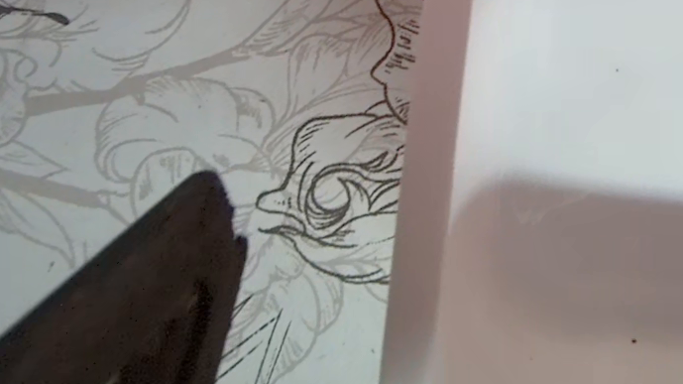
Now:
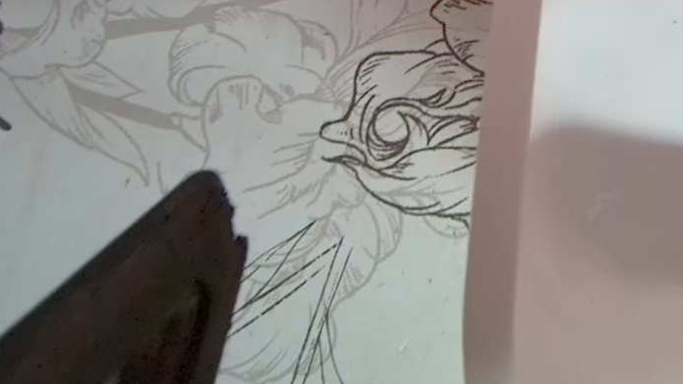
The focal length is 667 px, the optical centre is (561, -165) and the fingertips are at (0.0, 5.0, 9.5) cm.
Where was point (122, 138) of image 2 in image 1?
[45, 220]
